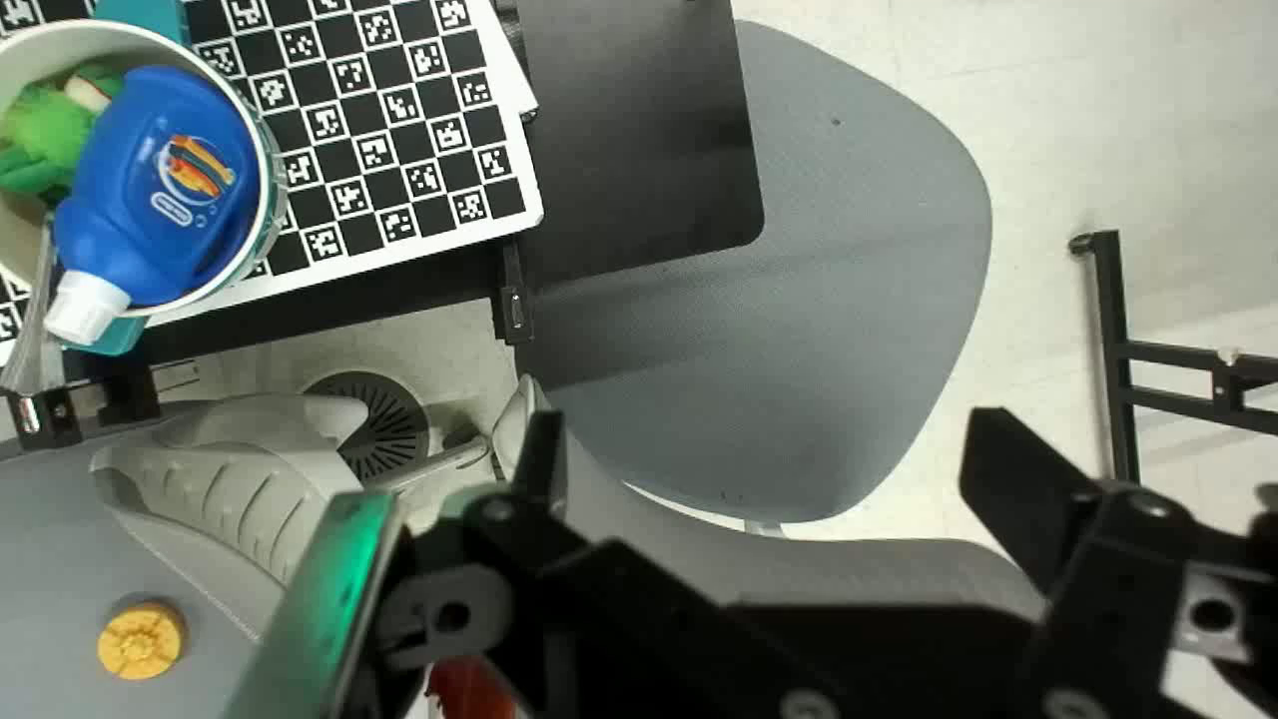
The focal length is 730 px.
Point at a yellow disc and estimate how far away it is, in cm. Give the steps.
Position in the image: (140, 640)
Edge pixels: (126, 610), (158, 674)
Size in the image = sqrt((158 - 126)^2 + (674 - 610)^2) = 72 px
True size: about 7.1 cm
Distance = focal length * true size / size in the image = 730 * 7.1 / 72 = 72.0 cm
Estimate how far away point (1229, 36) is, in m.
1.492
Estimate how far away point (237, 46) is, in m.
0.369
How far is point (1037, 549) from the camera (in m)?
0.138
